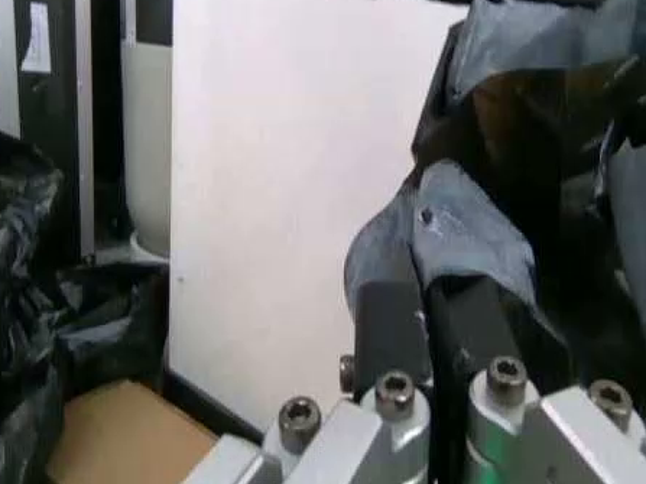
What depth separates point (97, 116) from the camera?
1.336 metres

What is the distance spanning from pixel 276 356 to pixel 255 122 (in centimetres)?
26.8

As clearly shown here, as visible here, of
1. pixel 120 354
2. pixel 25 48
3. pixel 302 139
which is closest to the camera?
pixel 302 139

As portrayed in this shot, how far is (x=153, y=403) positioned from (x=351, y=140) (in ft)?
1.544

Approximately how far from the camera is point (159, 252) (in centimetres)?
123.5

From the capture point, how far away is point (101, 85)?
1.342m

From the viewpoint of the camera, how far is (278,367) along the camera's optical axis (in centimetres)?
73.5

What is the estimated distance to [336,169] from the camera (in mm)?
629

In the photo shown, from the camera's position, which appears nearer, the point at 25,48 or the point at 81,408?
the point at 81,408

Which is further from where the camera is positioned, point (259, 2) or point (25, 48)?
point (25, 48)

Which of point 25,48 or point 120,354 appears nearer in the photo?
point 120,354

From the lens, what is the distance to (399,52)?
55.3cm

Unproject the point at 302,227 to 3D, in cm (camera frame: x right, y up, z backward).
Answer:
(-2.6, 1.5, -67.4)

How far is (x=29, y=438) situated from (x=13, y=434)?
1.7cm

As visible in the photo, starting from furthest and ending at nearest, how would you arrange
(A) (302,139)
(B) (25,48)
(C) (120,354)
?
(B) (25,48) → (C) (120,354) → (A) (302,139)

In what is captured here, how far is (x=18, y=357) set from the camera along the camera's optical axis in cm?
72.4

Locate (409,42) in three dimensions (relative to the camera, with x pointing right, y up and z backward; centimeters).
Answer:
(10.2, 17.4, -54.4)

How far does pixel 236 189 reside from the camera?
0.755 metres

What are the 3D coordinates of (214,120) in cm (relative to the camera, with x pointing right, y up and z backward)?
(-16.9, 14.4, -77.1)

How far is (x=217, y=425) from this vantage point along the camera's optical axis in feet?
2.732

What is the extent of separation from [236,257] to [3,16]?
666 millimetres

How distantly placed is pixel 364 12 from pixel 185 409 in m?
0.621

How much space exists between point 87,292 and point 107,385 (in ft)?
0.462
